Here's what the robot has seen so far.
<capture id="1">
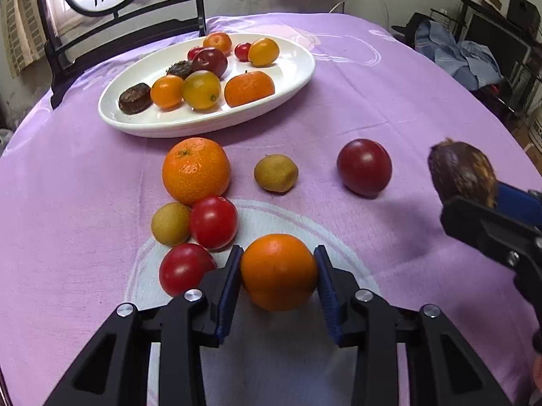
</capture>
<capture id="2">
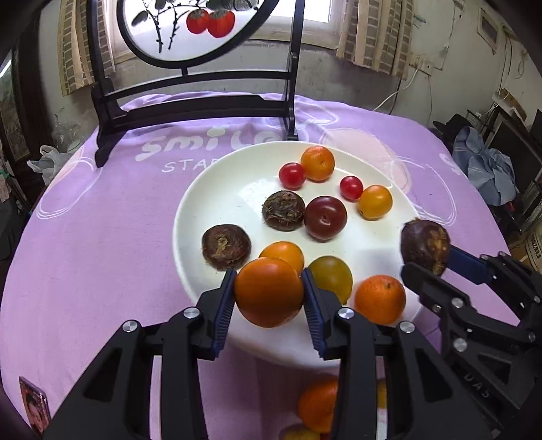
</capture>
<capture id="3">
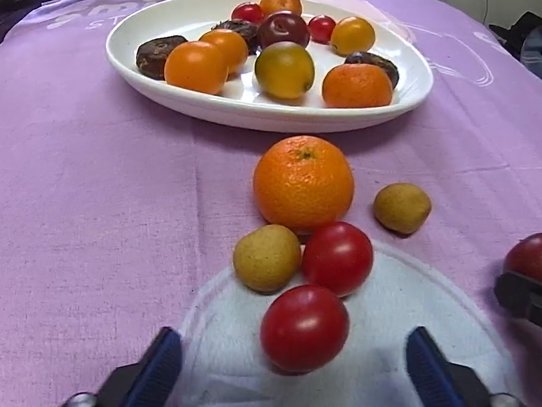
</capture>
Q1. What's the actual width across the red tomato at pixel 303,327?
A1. 1.3 inches

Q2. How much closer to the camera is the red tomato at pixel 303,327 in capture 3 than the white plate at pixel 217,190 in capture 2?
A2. 4.2 inches

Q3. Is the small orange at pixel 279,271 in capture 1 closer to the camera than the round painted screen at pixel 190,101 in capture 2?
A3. Yes

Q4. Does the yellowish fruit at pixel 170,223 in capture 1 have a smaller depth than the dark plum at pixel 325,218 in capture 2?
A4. Yes

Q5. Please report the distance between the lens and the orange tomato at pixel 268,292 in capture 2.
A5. 3.8 inches

